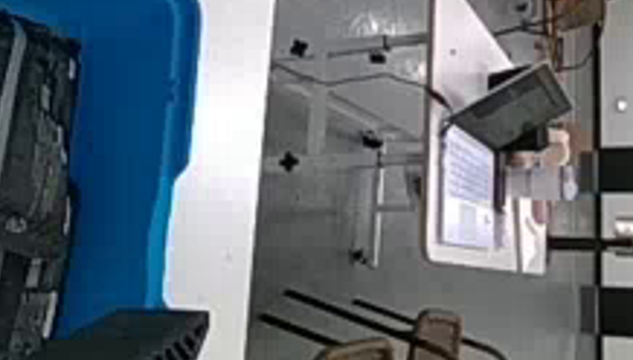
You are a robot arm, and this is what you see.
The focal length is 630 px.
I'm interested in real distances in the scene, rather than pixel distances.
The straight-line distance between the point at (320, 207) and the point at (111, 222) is 1.83 meters.
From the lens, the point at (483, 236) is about 1.44 meters away.
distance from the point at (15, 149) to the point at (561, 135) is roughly 1.92 meters
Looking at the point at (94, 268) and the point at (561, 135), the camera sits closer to the point at (94, 268).
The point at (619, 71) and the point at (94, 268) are 8.41 meters apart.
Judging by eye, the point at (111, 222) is 0.41 meters from the camera.
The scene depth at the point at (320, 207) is 2.23 meters.
